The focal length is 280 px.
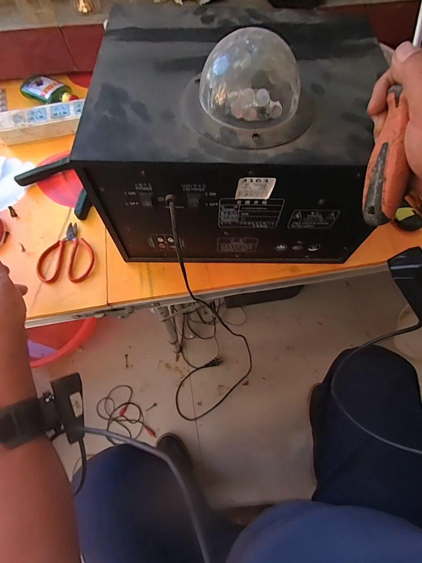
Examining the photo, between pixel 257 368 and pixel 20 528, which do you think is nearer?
pixel 20 528

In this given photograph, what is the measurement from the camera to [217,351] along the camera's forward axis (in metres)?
0.90

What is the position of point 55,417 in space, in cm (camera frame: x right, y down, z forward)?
(-16.1, 14.2, 28.8)

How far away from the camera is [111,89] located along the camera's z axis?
305 millimetres

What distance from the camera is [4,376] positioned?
10.69 inches

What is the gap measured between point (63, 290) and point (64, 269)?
0.113 ft

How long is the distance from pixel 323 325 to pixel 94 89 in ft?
2.88

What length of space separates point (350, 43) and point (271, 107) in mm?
200

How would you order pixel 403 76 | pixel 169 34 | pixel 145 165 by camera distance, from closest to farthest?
pixel 403 76 → pixel 145 165 → pixel 169 34

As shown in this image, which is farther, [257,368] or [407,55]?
[257,368]

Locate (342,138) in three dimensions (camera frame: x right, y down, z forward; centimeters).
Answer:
(12.9, -14.0, 27.6)

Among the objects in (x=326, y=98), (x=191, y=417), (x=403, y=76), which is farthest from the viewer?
(x=191, y=417)

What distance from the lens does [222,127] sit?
27.5cm

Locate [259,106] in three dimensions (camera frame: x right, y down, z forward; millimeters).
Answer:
(44, -158, 258)

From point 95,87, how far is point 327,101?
0.805 ft

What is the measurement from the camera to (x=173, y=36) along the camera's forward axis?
35.2cm

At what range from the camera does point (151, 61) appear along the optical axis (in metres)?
0.33

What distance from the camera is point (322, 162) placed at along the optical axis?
26.5cm

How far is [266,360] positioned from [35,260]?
68.6cm

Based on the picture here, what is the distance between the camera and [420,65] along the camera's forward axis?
20.0cm

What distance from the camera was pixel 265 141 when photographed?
0.886ft

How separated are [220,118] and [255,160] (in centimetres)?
5.6

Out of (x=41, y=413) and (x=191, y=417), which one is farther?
(x=191, y=417)
